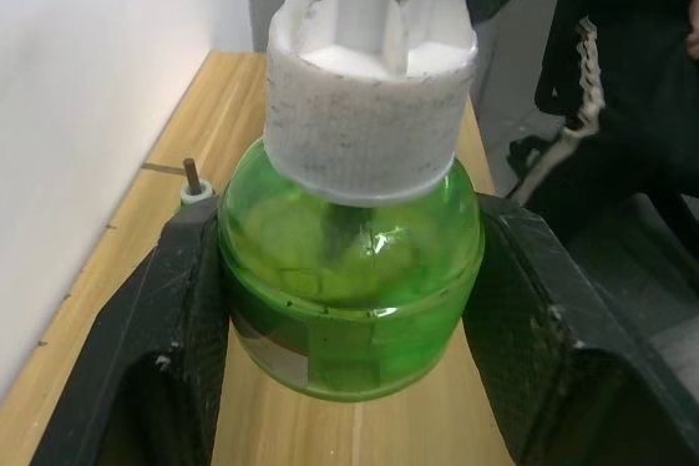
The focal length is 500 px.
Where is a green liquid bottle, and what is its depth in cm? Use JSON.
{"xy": [348, 298], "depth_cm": 6.6}
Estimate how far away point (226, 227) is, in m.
0.075
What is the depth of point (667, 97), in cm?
83.4
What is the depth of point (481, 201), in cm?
8.0
